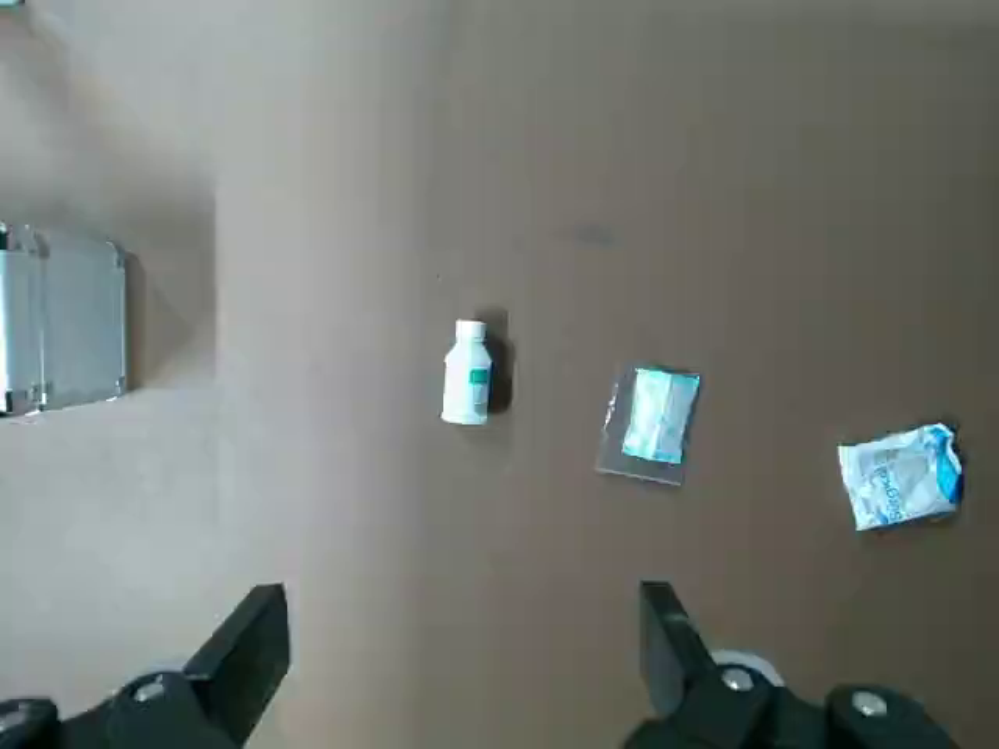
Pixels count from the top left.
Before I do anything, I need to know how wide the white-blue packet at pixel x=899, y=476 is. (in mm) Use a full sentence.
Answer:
The true width of the white-blue packet at pixel x=899, y=476 is 111 millimetres.
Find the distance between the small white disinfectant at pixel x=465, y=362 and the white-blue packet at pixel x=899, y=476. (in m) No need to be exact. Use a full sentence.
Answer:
The small white disinfectant at pixel x=465, y=362 and the white-blue packet at pixel x=899, y=476 sit about 0.45 metres from each other.
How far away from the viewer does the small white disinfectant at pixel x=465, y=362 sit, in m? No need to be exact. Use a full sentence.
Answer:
The small white disinfectant at pixel x=465, y=362 has a depth from the camera of 0.59 metres.
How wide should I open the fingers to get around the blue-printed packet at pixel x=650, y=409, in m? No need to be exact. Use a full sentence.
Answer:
The breadth of the blue-printed packet at pixel x=650, y=409 is about 0.08 metres.
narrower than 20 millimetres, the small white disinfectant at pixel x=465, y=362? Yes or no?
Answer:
No
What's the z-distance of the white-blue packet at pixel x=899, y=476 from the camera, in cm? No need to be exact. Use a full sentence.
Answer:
From the viewpoint of this photo, the white-blue packet at pixel x=899, y=476 is 60 centimetres away.
